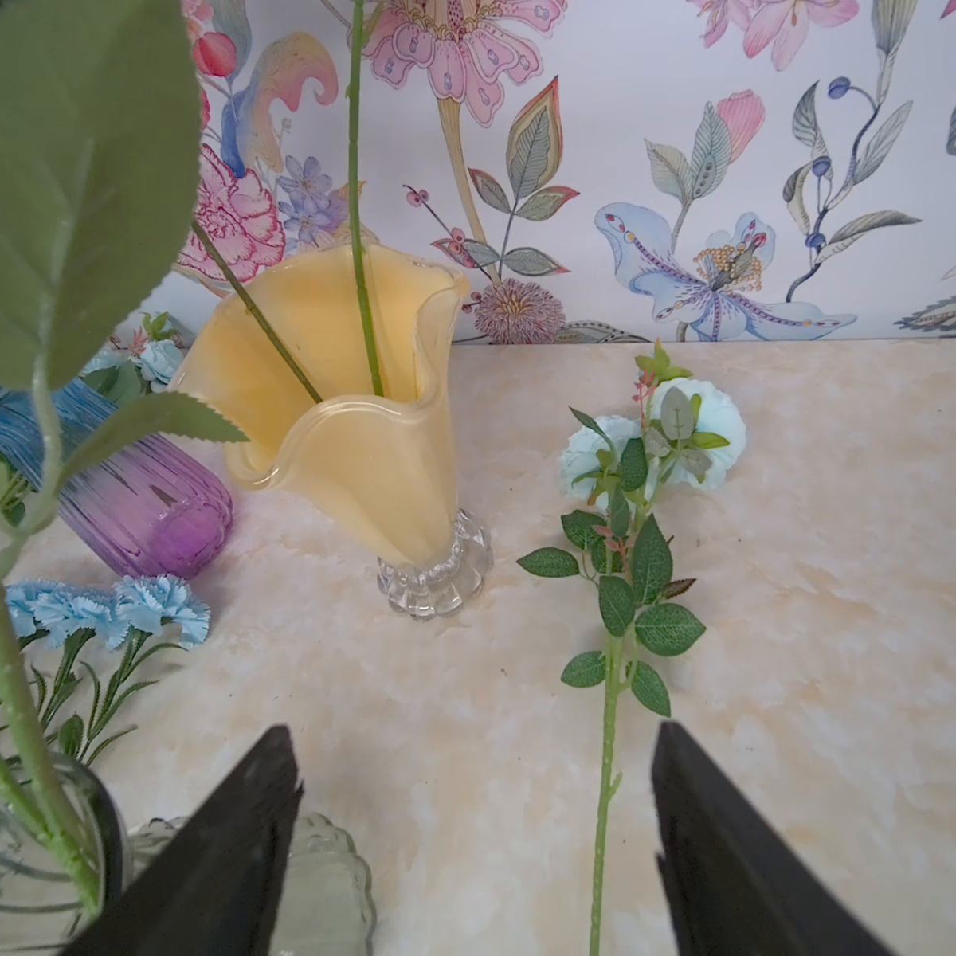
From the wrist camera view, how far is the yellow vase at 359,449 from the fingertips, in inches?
6
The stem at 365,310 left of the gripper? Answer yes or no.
Yes.
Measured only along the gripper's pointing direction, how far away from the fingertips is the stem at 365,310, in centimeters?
24
